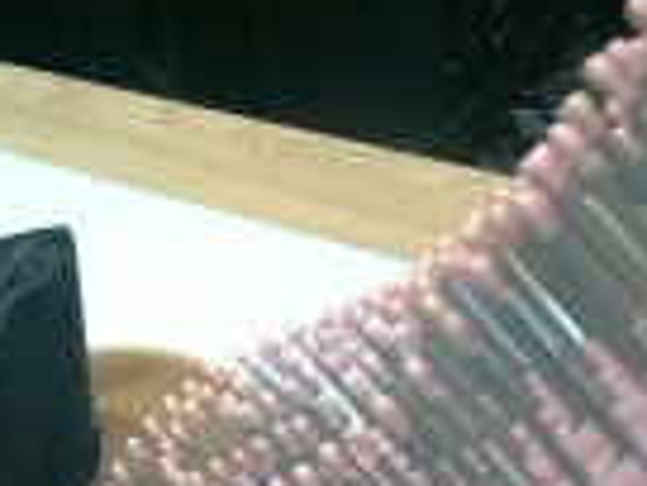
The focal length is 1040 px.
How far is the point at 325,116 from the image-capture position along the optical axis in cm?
161.7

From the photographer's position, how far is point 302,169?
47.0 cm

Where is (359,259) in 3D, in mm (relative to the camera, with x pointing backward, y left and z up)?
(-379, -14, -6)

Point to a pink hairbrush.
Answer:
[635, 397]

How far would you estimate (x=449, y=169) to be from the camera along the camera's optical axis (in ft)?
1.497

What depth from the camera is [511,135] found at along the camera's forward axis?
1.731 metres

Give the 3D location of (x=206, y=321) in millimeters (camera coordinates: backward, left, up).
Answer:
(-359, 38, -26)

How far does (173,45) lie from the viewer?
148.0 centimetres

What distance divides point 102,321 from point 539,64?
1598mm

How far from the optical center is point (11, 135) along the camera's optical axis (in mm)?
523

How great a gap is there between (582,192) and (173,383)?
16.4 centimetres

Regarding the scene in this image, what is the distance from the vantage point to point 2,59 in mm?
1409

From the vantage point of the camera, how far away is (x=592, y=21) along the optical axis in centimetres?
188.4
